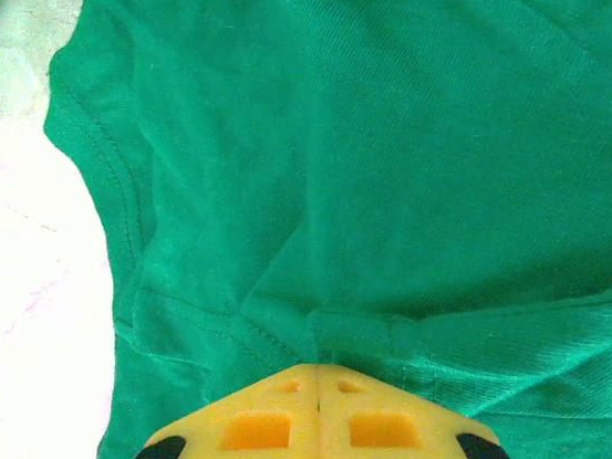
camera-to-green cloth at (411, 179) distance = 107 millimetres
direct distance the surface at (473, 38)–the green cloth at (411, 179) = 38 millimetres
spatial distance the surface at (436, 156) to the surface at (353, 299) = 41 millimetres
depth to the surface at (473, 38) = 104 millimetres
